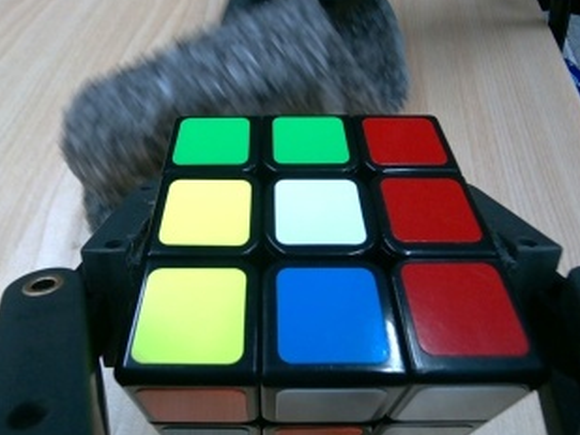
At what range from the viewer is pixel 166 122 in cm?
12.0

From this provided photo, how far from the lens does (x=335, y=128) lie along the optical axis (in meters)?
0.090

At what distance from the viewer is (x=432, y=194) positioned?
79 millimetres

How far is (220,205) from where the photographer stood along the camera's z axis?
0.250 feet

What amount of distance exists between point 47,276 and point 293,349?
46 mm

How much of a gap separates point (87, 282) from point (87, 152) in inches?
2.59

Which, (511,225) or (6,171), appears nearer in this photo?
(511,225)

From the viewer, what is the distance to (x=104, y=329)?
72mm

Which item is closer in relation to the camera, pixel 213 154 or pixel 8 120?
pixel 213 154

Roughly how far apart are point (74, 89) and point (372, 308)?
0.227 metres

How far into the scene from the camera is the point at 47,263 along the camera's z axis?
16.2 cm

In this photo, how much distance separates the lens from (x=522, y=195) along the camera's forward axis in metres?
0.186

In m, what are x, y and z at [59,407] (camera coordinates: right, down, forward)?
(-0.027, 0.023, 0.047)

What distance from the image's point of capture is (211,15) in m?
0.268

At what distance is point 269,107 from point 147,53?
0.159 m

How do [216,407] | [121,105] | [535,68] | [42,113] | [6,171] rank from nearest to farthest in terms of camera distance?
1. [216,407]
2. [121,105]
3. [6,171]
4. [42,113]
5. [535,68]

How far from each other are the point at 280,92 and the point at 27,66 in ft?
0.653

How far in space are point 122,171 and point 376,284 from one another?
0.092 m

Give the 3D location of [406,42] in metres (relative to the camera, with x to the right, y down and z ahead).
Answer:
(0.072, -0.108, 0.252)

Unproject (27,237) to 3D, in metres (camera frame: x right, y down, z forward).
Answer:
(-0.113, 0.008, 0.168)

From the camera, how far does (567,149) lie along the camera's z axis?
0.666 feet

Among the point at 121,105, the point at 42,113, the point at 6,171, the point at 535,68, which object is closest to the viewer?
the point at 121,105

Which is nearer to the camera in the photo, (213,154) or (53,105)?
(213,154)
